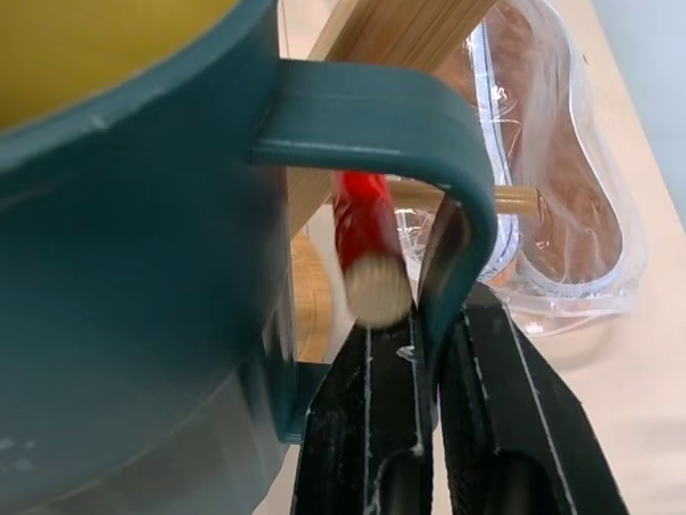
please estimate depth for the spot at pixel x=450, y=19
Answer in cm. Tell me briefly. The distance from the camera to the spot at pixel x=450, y=19 is 8 cm.
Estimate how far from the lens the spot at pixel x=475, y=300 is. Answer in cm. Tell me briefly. In camera coordinates, the spot at pixel x=475, y=300 has a depth of 8 cm.
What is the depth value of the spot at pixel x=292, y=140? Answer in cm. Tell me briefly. The camera is separated from the spot at pixel x=292, y=140 by 6 cm.
